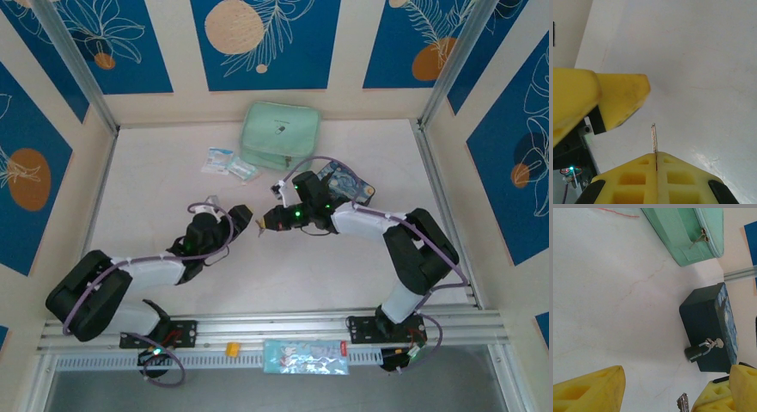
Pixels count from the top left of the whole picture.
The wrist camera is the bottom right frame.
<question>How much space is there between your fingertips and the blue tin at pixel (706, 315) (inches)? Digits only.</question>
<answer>9.1</answer>
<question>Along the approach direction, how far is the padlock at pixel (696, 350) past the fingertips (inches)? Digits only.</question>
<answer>7.6</answer>
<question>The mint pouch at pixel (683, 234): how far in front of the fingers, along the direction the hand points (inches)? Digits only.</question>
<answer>9.0</answer>
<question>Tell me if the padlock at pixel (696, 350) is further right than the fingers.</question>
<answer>Yes</answer>
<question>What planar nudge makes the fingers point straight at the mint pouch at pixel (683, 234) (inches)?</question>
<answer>right by 0.4 and up by 2.6</answer>
